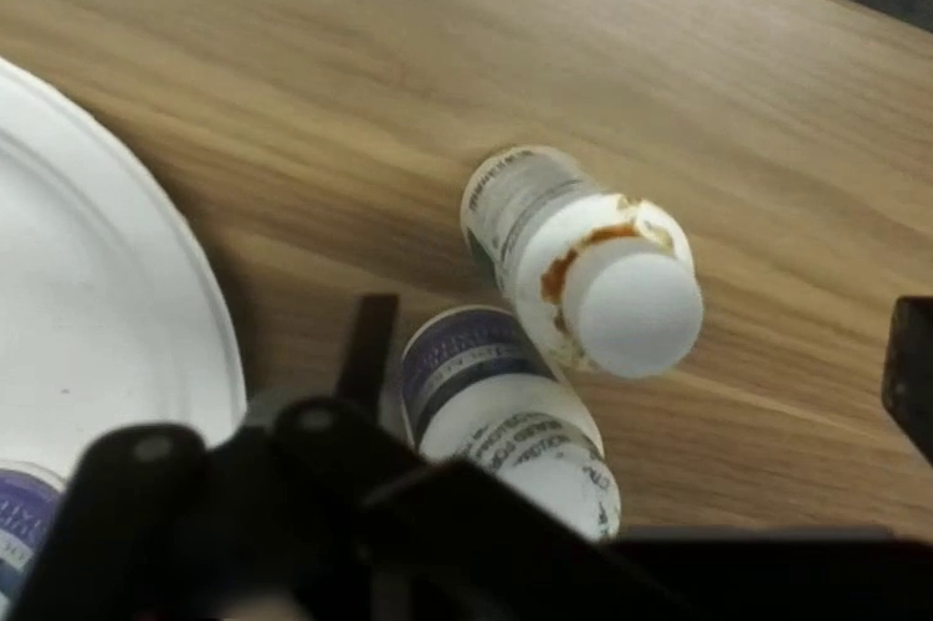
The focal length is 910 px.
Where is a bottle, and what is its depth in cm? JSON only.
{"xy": [579, 250], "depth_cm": 20.0}
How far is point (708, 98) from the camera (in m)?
0.276
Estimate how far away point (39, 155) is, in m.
0.227
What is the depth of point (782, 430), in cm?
30.5
